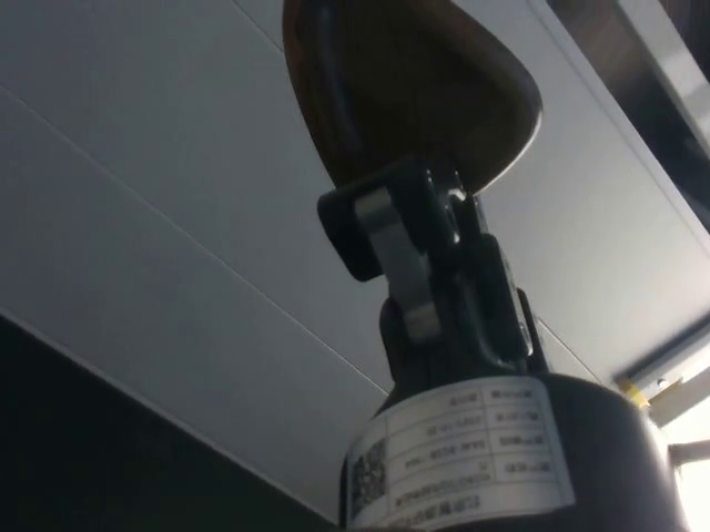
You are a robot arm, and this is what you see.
Of the two, pixel [7, 196] and pixel [84, 379], the farther is pixel [84, 379].
The estimated depth of pixel [28, 208] from the camera is 1.3 m.
The distance between the lens and pixel [37, 239] is 1.4 m.
Pixel [250, 175] is at a depth of 1.4 m.
Looking through the camera, pixel [127, 31] is about 1.2 m away.
The estimated depth of pixel [201, 448] from the camera is 1.7 m.
